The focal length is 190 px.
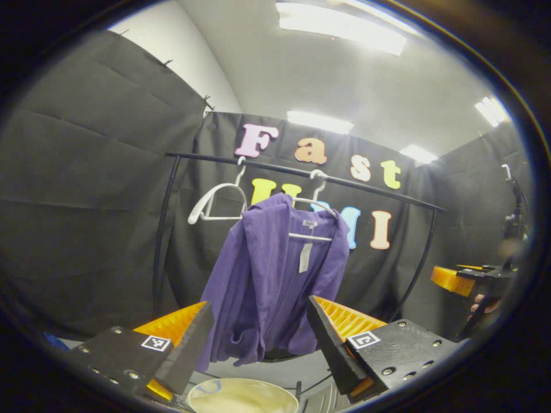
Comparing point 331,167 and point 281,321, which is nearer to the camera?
point 281,321

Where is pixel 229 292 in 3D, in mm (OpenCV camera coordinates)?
(-94, 209, 342)

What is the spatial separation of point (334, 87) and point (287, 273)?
3146mm

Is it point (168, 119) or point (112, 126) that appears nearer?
point (112, 126)

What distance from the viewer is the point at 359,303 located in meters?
1.017

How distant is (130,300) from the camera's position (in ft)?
2.480

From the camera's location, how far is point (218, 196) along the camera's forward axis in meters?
1.235

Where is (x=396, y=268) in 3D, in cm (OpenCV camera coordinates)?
(88.5, 49.0, 103.2)

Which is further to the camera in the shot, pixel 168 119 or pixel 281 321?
pixel 168 119

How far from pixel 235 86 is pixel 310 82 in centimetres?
145.6

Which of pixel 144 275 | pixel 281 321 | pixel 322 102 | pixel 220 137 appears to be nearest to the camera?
pixel 281 321

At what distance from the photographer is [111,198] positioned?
0.673m

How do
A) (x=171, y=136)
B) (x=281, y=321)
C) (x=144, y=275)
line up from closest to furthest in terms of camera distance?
(x=281, y=321) → (x=144, y=275) → (x=171, y=136)

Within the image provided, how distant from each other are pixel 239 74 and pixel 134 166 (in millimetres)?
2824

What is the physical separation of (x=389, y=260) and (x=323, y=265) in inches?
34.35

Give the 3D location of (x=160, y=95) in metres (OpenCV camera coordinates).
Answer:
(-0.765, -0.900, 0.858)

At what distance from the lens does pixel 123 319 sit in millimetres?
648

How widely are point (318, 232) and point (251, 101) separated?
12.624ft

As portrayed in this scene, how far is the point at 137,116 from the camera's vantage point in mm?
731

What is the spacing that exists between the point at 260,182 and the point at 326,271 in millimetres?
881

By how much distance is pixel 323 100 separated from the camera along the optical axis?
108.08 inches

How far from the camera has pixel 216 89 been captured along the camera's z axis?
2.153 metres

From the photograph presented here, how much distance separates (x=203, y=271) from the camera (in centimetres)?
111.9
